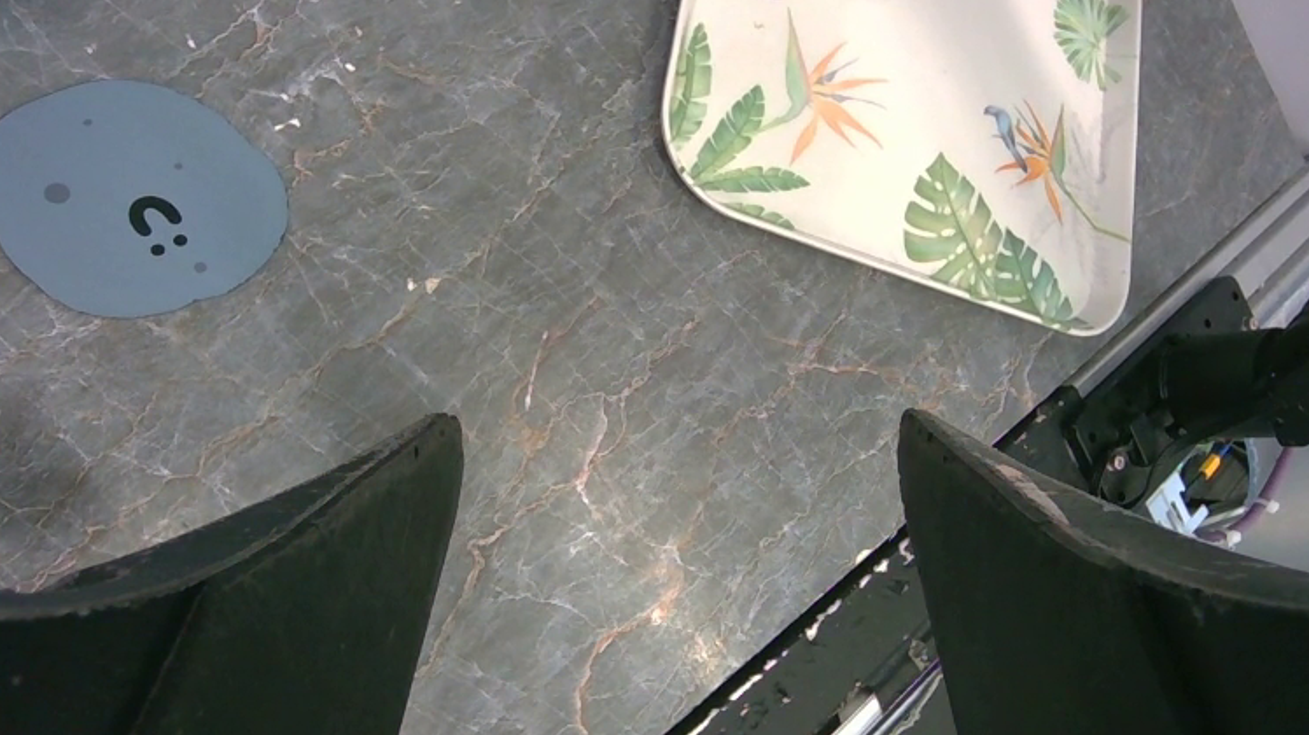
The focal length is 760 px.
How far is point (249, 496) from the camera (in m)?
0.26
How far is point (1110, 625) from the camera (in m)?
0.07
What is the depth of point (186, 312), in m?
0.26
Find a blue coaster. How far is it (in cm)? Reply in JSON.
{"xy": [130, 196], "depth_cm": 25.8}
